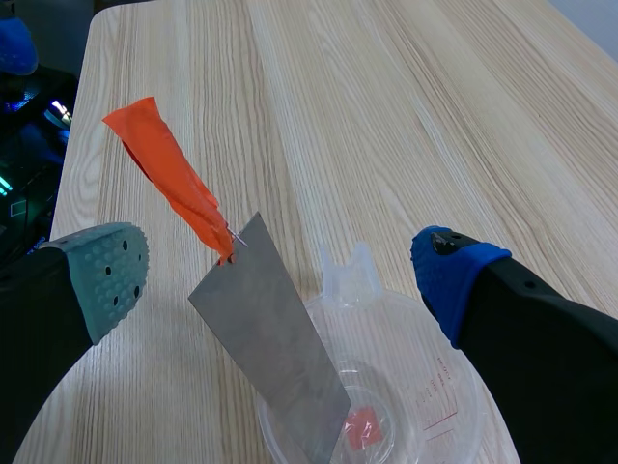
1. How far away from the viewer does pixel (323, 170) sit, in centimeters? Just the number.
33.6
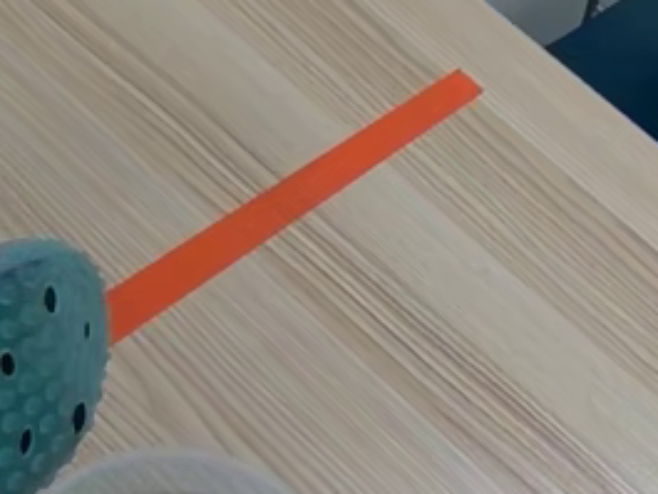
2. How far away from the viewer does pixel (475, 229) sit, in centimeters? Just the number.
46.8
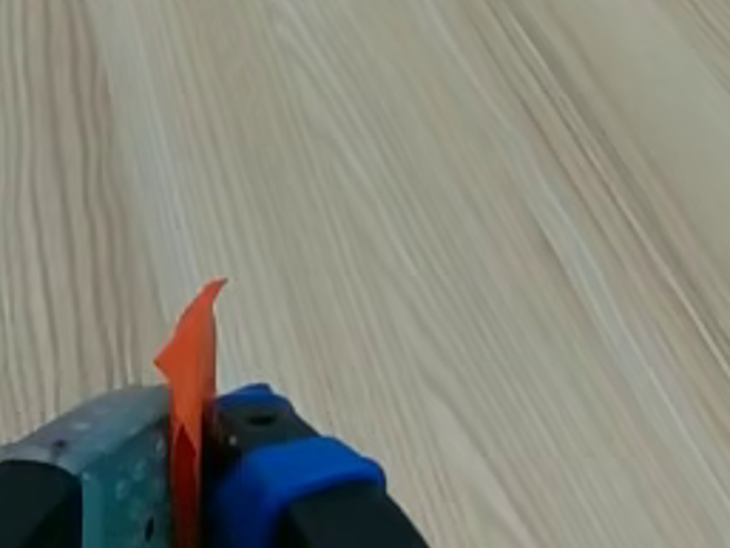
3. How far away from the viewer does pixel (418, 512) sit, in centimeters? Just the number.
31.9
